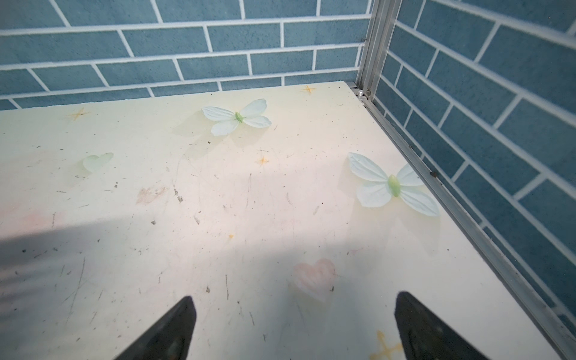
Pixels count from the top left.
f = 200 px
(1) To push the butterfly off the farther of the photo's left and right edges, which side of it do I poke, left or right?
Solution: right
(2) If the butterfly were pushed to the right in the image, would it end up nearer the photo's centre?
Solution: no
